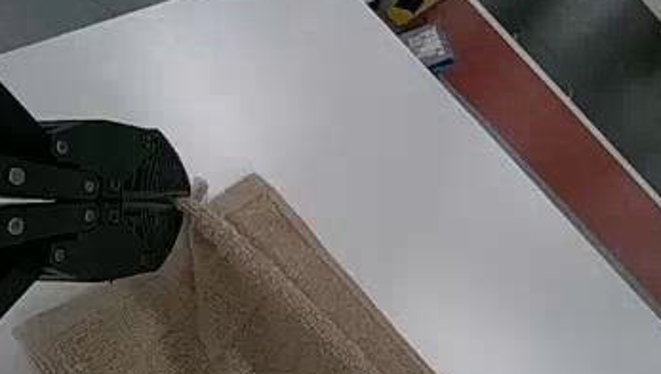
In camera coordinates, the surface at (435, 83) has a depth of 44.3 centimeters.
In camera coordinates, the surface at (145, 363) has a depth of 20.2 centimeters.
In camera coordinates, the surface at (416, 166) has a depth of 36.8 centimeters.
In camera coordinates, the surface at (538, 197) has a depth of 44.1 centimeters.
In camera coordinates, the surface at (170, 54) has a depth of 29.4 centimeters.
In camera coordinates, the surface at (267, 100) has a depth of 32.0 centimeters.
Straight-line distance, the surface at (538, 197) to the surface at (416, 166): 16.5 centimeters.
